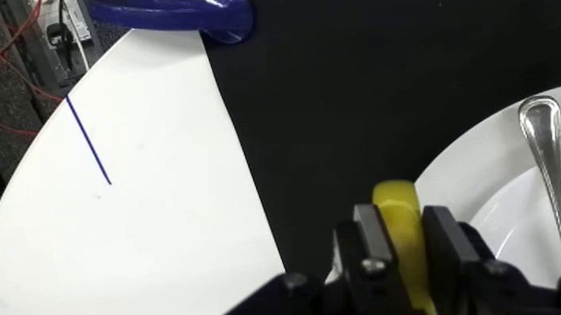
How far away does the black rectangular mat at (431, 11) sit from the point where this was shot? The camera is 28.5 cm from the black rectangular mat at (431, 11).
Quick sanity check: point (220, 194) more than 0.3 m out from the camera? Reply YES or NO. YES
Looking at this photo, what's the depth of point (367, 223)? Depth: 15.0 cm.
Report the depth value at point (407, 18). Depth: 29.0 cm.
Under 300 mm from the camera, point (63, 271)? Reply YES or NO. NO
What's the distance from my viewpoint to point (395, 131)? The depth is 31.4 cm.
